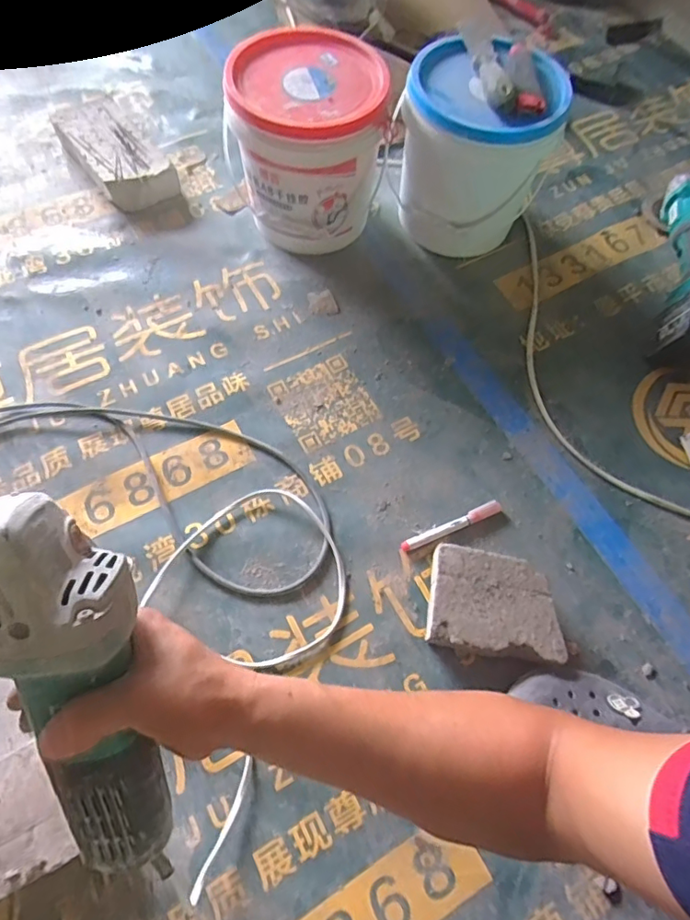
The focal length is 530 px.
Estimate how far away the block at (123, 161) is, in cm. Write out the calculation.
Endpoints: (71, 107), (159, 203)
Real span ≈ 21.0 cm
Apparent span = √((159 − 71)² + (203 − 107)²) = 130 px
Distance = focal length × real span / apparent span = 530 × 21.0 / 130 = 85.6 cm
